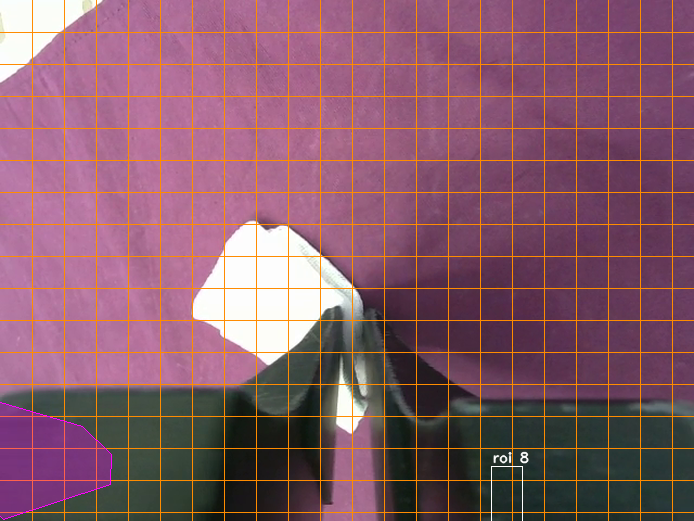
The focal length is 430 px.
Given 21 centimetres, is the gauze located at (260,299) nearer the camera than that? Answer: yes
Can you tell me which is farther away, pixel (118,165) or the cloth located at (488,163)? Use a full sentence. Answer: When pixel (118,165) and the cloth located at (488,163) are compared by camera distance, the farther is pixel (118,165).
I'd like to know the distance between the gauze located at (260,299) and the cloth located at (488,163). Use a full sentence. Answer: Taking depth into account, the gauze located at (260,299) and the cloth located at (488,163) are 9.4 centimetres apart.
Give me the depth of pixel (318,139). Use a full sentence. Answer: Pixel (318,139) has a depth from the camera of 13.2 centimetres.
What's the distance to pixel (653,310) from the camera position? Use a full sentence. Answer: The range from the camera to pixel (653,310) is 10.7 centimetres.
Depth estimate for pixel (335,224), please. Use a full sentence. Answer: Pixel (335,224) is at a depth of 14.1 centimetres.
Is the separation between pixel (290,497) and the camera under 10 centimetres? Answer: yes
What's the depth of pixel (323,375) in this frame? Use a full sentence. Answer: Judging by eye, pixel (323,375) is 10.1 centimetres from the camera.
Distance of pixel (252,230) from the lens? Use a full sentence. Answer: The picture puts pixel (252,230) at a depth of 15.4 centimetres.
